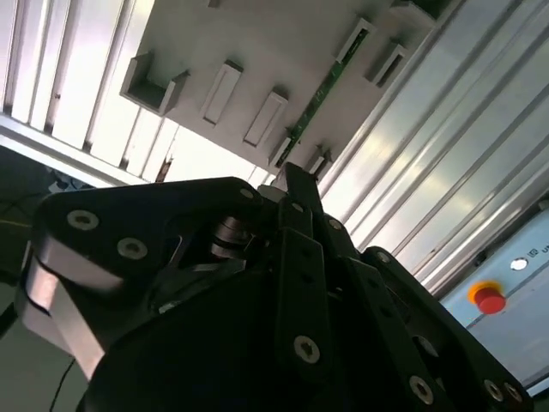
Depth estimate for the grey fixture plate near (258,51), please. Use a full sentence.
From where the picture was taken, the grey fixture plate near (258,51) is about 11.4 inches away.

Tell me the distance between the camera and the red button near (489,299). Use a full sentence.
From where the picture was taken, the red button near (489,299) is about 14.4 inches away.

Work out whether the point at (481,318) or the point at (435,159) is the more distant one. Use a full sentence.
Looking at the point at (481,318) and the point at (435,159), the one further back is the point at (481,318).

